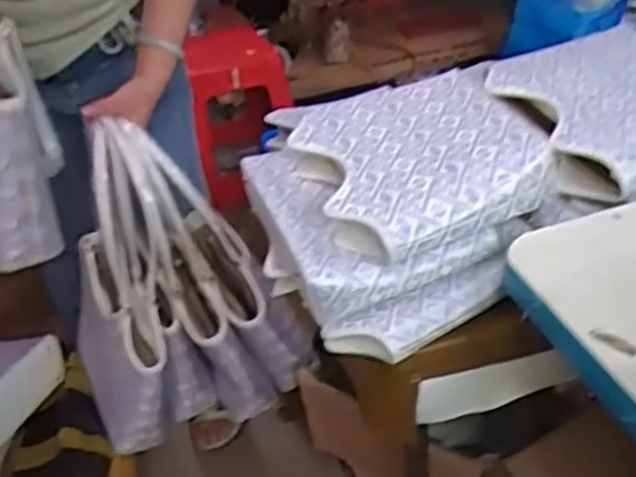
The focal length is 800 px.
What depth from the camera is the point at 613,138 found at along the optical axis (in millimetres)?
977

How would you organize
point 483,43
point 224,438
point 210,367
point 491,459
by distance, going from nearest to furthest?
point 491,459
point 210,367
point 224,438
point 483,43

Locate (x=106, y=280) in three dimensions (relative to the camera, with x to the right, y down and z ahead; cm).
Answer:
(-34.2, 6.8, 133.0)

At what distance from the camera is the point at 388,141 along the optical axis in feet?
3.310

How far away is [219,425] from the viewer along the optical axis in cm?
161.8

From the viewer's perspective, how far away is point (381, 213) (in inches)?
35.37

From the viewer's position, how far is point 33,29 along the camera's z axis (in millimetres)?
1204

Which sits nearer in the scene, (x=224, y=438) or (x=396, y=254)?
(x=396, y=254)

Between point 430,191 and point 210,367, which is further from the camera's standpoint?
point 210,367

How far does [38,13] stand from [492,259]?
28.75 inches

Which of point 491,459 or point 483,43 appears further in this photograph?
point 483,43

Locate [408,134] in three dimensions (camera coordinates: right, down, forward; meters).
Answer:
(0.116, -0.133, 1.016)

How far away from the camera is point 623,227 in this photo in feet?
2.850

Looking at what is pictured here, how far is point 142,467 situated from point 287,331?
551 mm

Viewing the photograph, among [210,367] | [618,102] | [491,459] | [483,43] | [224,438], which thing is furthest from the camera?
[483,43]

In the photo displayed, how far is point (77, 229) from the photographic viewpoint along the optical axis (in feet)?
4.607

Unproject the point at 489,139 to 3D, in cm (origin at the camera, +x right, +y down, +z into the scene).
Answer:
(20.5, -11.8, 94.3)

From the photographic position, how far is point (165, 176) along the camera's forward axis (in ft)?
3.995

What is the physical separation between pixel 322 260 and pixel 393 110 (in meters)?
0.268

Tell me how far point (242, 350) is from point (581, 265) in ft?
2.233

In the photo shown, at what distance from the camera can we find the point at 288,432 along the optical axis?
5.354 ft

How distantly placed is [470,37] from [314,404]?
1874 millimetres

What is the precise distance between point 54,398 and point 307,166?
66.9 centimetres
